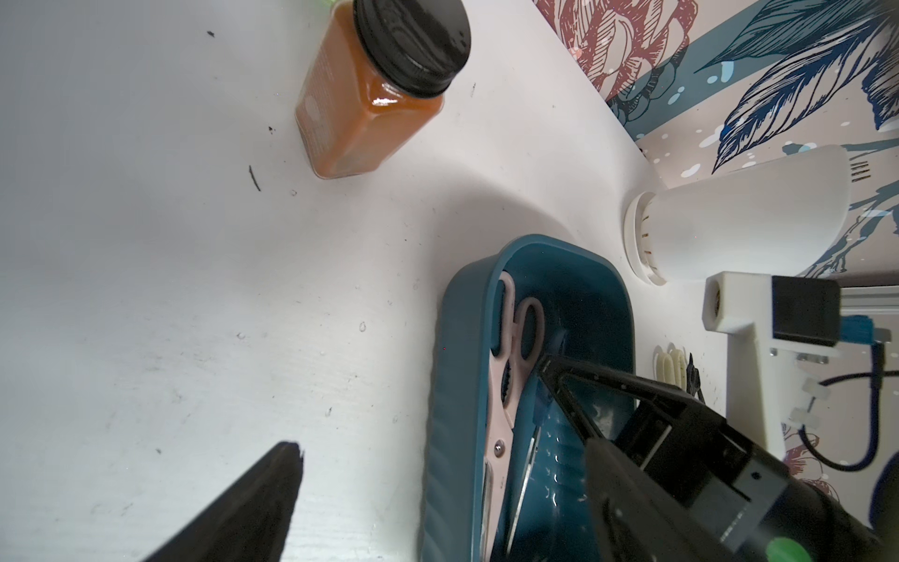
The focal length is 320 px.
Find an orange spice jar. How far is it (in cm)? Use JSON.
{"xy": [394, 48], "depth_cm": 10.4}
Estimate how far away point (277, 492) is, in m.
0.082
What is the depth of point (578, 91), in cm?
37.2
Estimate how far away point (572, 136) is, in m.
0.356
